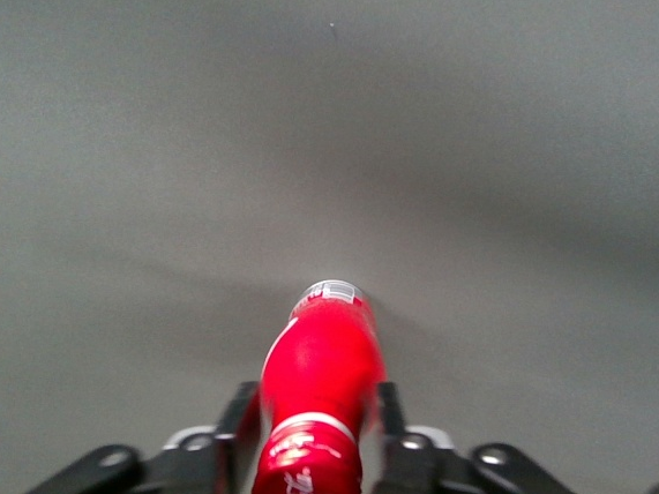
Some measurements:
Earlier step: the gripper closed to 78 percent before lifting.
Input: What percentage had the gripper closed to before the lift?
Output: The gripper had closed to 78 percent before lifting.
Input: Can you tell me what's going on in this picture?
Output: A black gripper is holding a shiny red bottle with white markings between its two fingers. Behind it is a plain grey surface with soft shadows and little else in view.
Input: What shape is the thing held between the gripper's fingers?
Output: Roughly cylindrical, with a narrower neck
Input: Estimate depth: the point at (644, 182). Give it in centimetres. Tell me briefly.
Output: Around 28.5cm.
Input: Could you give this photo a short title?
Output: Red bottle in a black gripper
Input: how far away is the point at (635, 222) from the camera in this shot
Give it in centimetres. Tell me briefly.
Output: The point at (635, 222) sits about 28.7cm away.
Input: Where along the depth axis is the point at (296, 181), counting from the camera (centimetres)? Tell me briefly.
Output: 28.6cm from the camera.
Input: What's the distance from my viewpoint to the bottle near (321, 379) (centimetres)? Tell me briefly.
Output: About 14.8cm from the camera.
